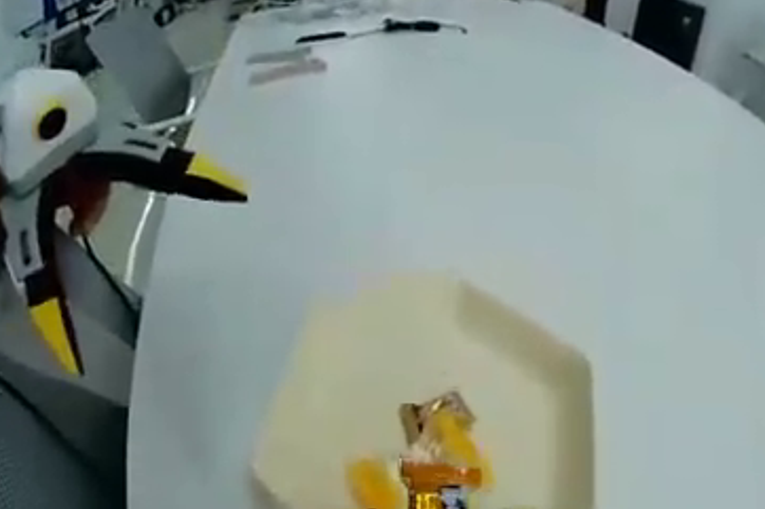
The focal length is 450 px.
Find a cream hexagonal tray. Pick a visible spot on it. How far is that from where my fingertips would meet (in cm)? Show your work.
Where the fingertips would meet: pixel (478, 499), depth ≈ 12.8 cm
Cream hexagonal tray: pixel (415, 336), depth ≈ 32.8 cm
Ahead = object depth − fingertip depth = 32.8 − 12.8 = 20.0 cm
Right of the fingertips ≈ -3.0 cm
Down from the fingertips ≈ -4.1 cm
Distance = √(ahead² + right² + down²) = √(20.0² + (-3.0)² + (-4.1)²) = 20.6 cm
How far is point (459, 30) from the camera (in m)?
0.952
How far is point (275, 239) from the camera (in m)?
0.400
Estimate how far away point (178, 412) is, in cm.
27.9
